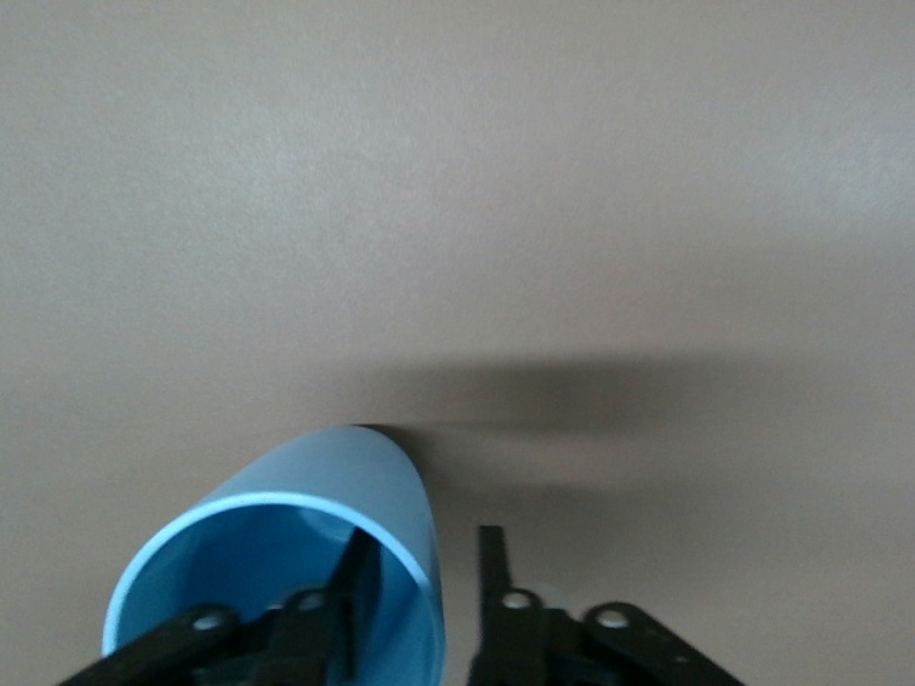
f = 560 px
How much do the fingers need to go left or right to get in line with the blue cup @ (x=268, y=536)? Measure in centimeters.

left 6.0cm

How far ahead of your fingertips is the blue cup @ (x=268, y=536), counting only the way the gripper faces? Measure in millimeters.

35mm

